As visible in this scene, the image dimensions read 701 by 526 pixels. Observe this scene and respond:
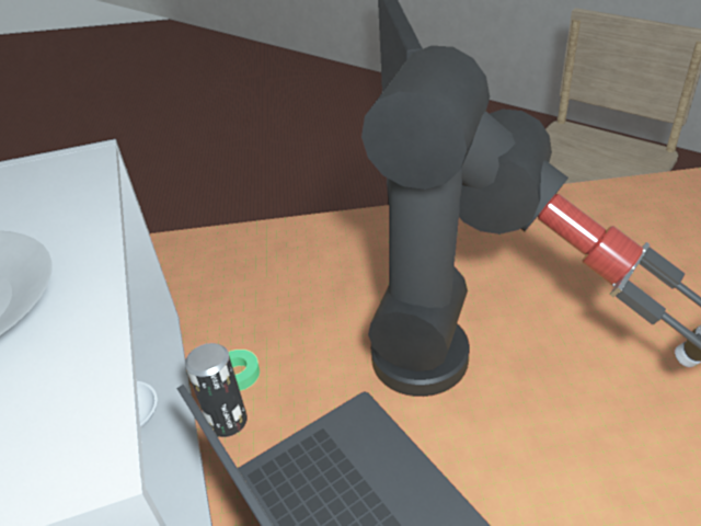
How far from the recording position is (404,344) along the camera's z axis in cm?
82.6

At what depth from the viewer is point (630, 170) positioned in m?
1.933

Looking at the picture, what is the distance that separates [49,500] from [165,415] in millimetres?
439

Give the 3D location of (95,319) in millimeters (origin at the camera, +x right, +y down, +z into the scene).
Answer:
(-225, 50, 573)

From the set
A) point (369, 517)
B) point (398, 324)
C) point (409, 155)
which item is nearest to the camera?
point (409, 155)

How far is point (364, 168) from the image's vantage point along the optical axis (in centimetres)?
293.0

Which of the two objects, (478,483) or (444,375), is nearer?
(478,483)

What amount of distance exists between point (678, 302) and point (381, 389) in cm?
49.6

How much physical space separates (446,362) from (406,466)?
0.525 feet

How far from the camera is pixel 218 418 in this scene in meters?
0.819

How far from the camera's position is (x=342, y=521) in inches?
28.82

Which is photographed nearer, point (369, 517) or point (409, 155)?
point (409, 155)

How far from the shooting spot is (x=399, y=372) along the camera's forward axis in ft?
2.841

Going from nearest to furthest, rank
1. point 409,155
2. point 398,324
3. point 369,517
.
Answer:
1. point 409,155
2. point 369,517
3. point 398,324

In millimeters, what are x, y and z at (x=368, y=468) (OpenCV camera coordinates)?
(23, 255, 782)

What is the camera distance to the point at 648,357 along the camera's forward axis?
89.0cm

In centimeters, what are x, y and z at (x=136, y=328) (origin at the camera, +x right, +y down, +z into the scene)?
(-33.4, 10.2, 100.8)

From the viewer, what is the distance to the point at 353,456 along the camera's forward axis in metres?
0.797

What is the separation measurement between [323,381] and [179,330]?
0.828 ft

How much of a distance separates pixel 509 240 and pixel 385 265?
233 mm

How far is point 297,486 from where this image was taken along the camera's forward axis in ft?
2.533

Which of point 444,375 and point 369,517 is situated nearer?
point 369,517

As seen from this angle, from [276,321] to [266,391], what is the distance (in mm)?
140
